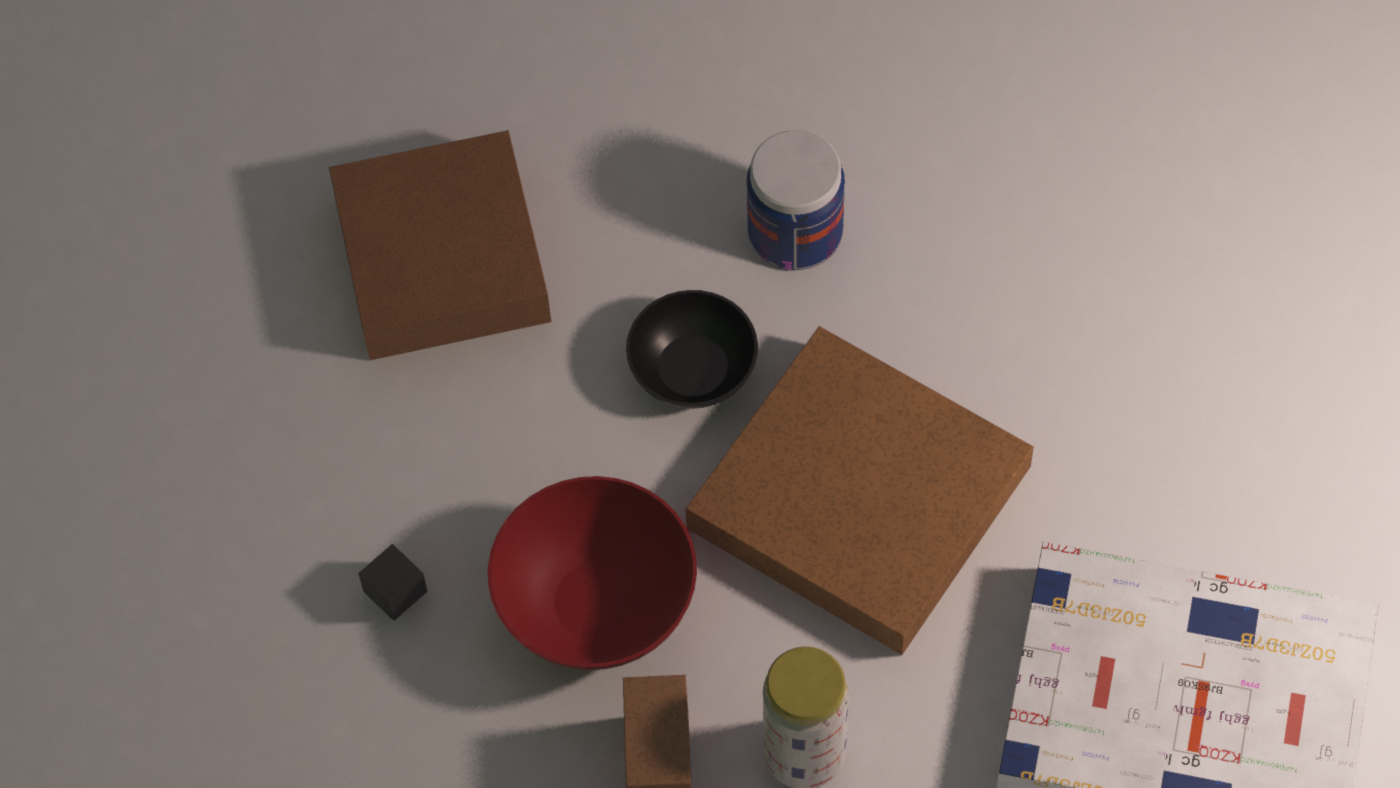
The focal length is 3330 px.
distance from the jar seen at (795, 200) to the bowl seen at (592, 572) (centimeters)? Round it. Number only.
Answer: 36
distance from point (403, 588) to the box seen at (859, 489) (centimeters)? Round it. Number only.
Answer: 38
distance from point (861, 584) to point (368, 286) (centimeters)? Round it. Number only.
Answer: 50
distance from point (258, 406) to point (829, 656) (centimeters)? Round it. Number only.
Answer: 59
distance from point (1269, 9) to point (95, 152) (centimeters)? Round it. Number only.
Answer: 106
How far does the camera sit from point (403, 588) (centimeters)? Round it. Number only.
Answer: 272
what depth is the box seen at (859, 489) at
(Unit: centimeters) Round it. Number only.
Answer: 275
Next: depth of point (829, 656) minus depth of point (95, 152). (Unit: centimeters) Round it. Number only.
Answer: -40
